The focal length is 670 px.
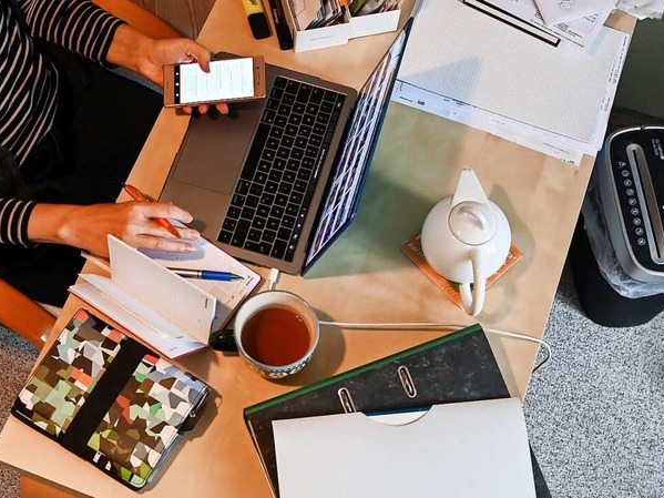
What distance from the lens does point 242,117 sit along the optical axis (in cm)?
100

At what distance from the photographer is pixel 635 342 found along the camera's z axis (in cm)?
163

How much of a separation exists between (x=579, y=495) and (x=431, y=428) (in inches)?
36.0

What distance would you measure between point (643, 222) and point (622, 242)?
57 millimetres

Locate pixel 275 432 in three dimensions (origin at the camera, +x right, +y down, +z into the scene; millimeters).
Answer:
(-67, 215, 783)

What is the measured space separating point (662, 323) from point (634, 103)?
1.92ft

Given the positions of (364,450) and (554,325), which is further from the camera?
(554,325)

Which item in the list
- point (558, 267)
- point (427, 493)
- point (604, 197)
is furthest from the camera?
point (604, 197)

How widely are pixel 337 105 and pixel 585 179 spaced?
39 cm

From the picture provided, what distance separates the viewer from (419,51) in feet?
3.44

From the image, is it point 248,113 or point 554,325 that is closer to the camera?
point 248,113

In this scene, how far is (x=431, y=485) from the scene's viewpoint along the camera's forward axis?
769mm

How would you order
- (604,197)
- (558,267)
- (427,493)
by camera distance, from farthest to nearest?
(604,197), (558,267), (427,493)

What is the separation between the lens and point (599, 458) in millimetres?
1544

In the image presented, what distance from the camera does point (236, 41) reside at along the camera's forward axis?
1.07 m

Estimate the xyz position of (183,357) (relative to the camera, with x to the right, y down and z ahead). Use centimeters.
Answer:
(-19, 14, 87)

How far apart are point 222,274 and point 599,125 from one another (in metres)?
0.61

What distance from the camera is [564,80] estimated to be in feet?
3.41

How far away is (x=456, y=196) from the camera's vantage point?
87 centimetres

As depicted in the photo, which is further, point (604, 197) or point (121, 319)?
point (604, 197)

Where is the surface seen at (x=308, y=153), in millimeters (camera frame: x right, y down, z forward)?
(-34, -139, 973)

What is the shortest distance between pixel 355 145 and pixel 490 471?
44 centimetres

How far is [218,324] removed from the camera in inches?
34.4
